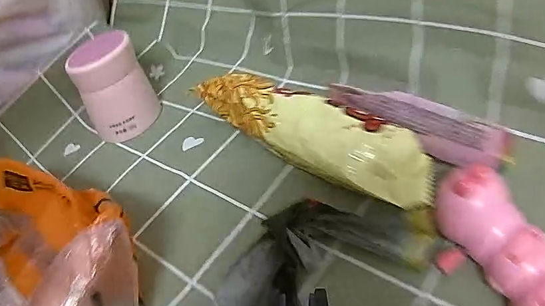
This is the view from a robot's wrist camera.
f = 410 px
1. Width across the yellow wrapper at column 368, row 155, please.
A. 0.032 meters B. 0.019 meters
A
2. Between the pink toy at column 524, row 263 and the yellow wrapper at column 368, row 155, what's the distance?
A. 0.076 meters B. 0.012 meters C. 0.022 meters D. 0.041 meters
A
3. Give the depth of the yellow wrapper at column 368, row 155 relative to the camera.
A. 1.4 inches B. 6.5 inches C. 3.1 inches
B
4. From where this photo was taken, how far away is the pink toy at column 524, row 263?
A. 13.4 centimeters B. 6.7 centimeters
A
